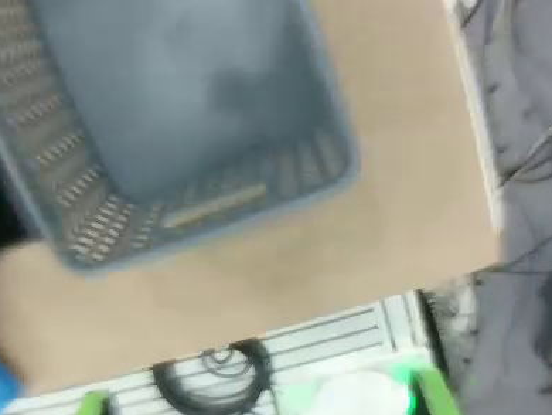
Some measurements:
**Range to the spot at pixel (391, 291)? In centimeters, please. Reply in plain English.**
In camera coordinates, the spot at pixel (391, 291) has a depth of 49.2cm.

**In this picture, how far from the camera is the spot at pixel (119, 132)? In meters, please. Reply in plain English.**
From the viewpoint of this photo, the spot at pixel (119, 132) is 0.437m away.

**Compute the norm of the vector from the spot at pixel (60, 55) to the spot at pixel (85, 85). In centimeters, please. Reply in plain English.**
Going straight from the spot at pixel (60, 55) to the spot at pixel (85, 85) covers 3.6cm.

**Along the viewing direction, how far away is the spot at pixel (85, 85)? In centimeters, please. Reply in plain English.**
In this image, the depth of the spot at pixel (85, 85) is roughly 42.0cm.

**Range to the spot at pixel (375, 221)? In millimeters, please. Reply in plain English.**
The spot at pixel (375, 221) is at a depth of 465mm.

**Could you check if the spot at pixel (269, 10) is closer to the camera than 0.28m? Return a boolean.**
false

